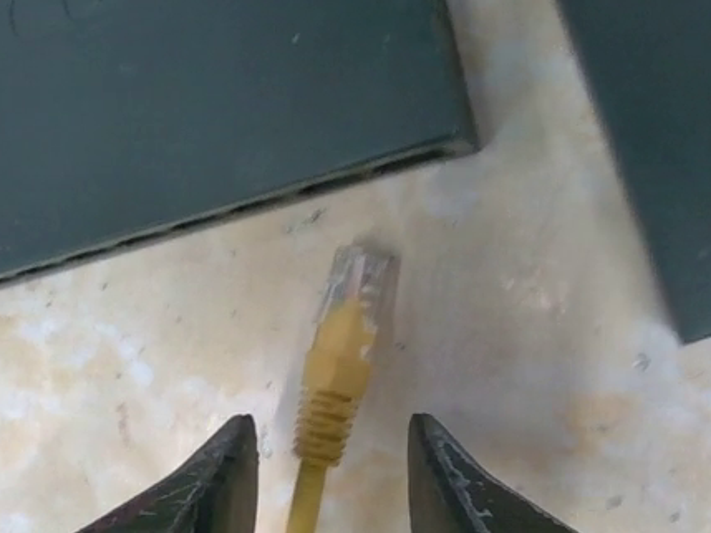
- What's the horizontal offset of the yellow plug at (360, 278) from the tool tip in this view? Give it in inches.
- In the left-right direction, the yellow plug at (360, 278) is displaced from the claw by 0.2 inches right.
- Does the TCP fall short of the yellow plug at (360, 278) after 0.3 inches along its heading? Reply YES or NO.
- YES.
